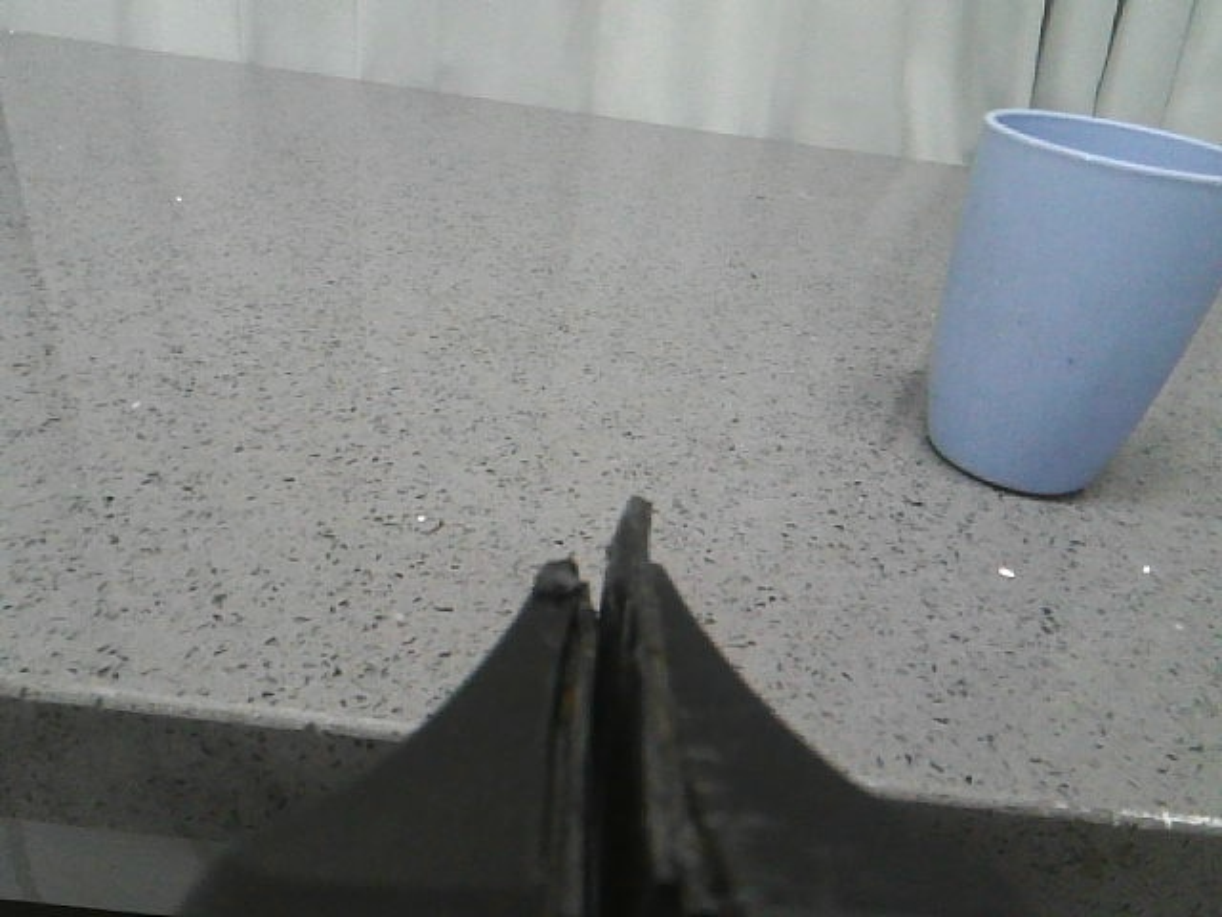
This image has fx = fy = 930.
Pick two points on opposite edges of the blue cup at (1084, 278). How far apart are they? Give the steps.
Physical size ~ 12.2 cm
Edge pixels: (1033, 494), (1121, 122)
Size in the image = sqrt((1121 - 1033)**2 + (494 - 122)**2) = 382 px
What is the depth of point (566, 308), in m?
0.388
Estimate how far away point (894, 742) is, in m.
0.200
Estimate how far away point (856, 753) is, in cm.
19.6
